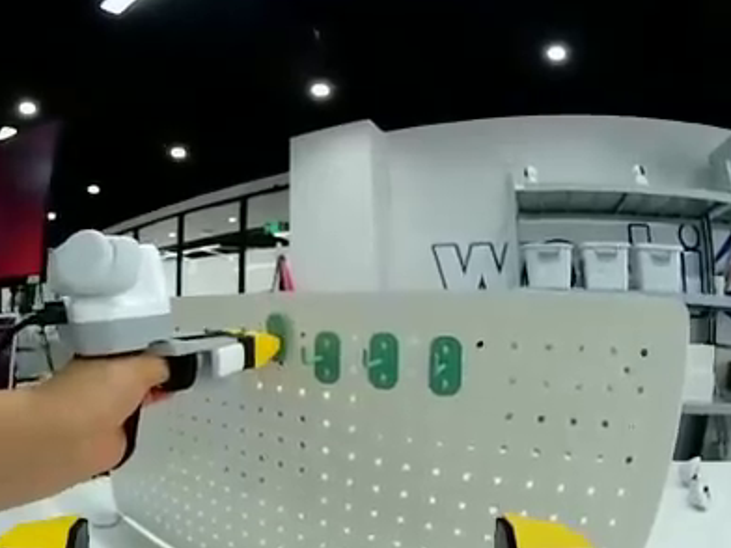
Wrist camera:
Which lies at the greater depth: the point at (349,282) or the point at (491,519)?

The point at (349,282).

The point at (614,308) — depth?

0.24 m.

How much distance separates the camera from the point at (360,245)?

2.75 m.

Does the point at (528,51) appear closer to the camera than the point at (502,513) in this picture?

No.

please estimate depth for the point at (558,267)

1.94 m.

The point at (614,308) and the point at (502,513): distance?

0.17 m.

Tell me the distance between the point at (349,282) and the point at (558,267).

1.41 m.

